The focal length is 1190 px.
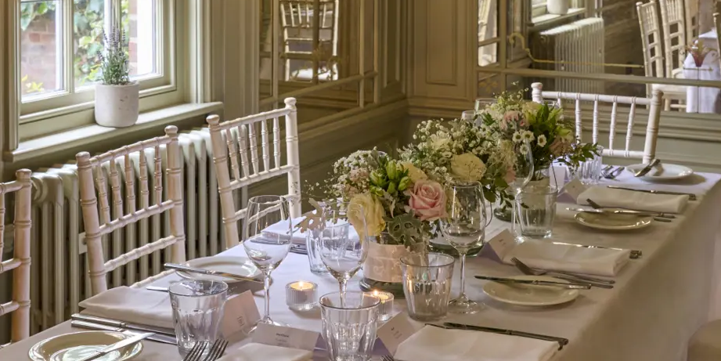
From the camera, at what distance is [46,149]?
345 cm

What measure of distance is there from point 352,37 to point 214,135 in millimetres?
1926

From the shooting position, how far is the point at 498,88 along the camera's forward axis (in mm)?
5365

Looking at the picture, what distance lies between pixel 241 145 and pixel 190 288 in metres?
1.44

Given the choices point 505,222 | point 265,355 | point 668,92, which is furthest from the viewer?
point 668,92

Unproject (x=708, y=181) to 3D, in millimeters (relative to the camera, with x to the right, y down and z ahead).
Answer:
(1027, 2, 3494)

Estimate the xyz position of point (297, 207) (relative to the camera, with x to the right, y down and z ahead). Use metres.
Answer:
(-0.19, 0.08, 3.52)

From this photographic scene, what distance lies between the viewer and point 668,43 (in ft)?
16.5

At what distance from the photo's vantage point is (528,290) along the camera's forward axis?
7.97 ft

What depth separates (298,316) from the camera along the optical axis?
228 cm

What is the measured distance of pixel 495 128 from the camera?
2825 millimetres

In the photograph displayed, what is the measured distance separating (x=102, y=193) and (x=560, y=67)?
9.59 feet

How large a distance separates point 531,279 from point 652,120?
5.78ft

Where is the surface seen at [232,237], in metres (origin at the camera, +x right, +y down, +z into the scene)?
(-0.35, 0.16, 3.25)

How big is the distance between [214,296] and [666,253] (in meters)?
1.31

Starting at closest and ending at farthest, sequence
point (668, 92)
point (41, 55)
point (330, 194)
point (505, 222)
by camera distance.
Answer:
point (330, 194), point (505, 222), point (41, 55), point (668, 92)

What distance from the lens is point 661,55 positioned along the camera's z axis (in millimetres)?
5062

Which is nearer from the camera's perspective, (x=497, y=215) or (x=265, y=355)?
(x=265, y=355)

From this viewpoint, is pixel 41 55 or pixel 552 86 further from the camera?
pixel 552 86

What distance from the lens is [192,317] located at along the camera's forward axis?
1991 millimetres

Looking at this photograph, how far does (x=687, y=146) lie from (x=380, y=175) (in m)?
3.01

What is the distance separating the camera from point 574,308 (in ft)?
7.66
